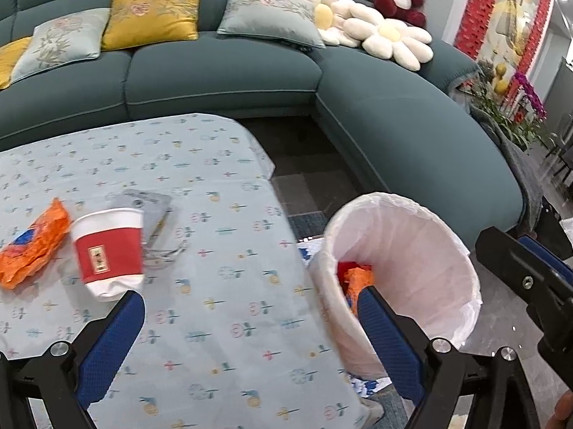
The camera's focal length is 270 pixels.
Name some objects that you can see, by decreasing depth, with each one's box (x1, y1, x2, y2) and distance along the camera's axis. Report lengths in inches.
1. white flower cushion: [344, 6, 434, 72], 41.7 in
2. light gray pillow: [11, 8, 110, 84], 28.6 in
3. orange snack wrapper: [344, 266, 375, 317], 15.5 in
4. white trash bin: [309, 193, 482, 379], 15.2 in
5. red paper cup: [70, 208, 144, 301], 9.8 in

